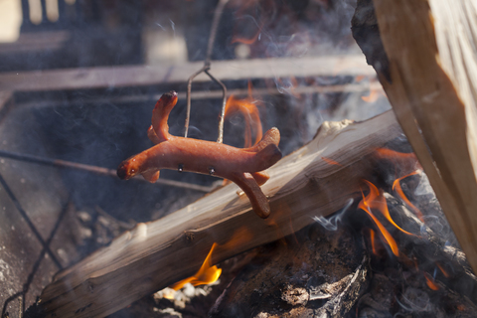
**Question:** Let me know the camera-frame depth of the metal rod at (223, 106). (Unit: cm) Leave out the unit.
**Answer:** 33.3

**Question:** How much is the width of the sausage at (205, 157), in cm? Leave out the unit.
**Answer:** 2.6

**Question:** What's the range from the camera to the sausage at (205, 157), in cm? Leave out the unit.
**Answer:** 25.9

